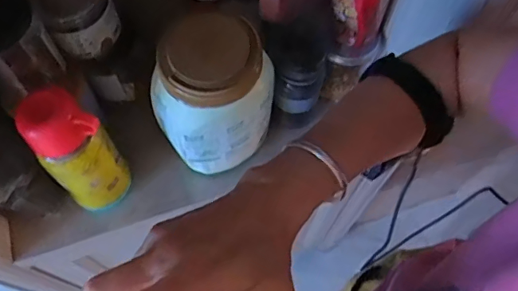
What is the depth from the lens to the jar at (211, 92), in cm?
56.6
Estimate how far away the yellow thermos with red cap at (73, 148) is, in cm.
55.7
